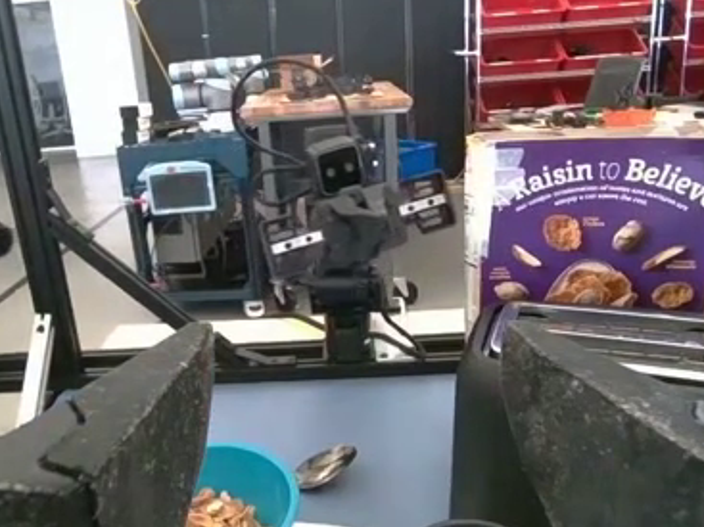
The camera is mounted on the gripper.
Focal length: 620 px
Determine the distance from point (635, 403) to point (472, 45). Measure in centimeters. Just about 463.3 centimeters.
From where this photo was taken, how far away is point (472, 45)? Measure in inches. Looks like 172.0 inches.
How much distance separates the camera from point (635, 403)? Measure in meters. 0.076 meters or so.
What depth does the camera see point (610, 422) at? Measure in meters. 0.077 meters from the camera.
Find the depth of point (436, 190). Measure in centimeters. Roughly 60.0 centimeters from the viewpoint.
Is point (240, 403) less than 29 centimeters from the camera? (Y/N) N
